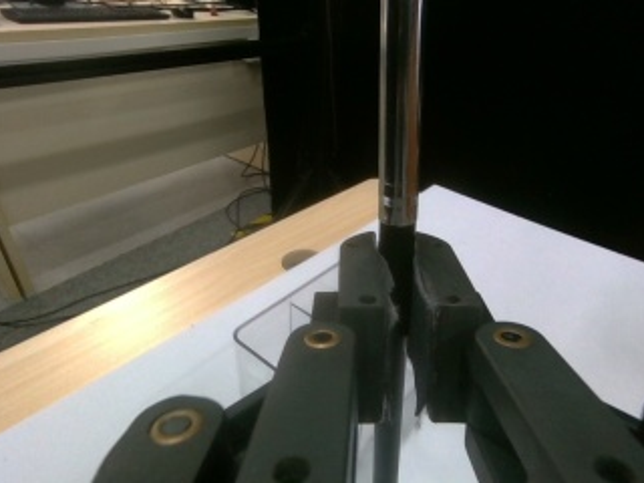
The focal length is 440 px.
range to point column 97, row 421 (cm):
29.1
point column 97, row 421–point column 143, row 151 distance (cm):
131.3
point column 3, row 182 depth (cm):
120.1
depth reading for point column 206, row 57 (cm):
106.4
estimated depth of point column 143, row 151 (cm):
146.2
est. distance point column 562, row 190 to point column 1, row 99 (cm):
134.8
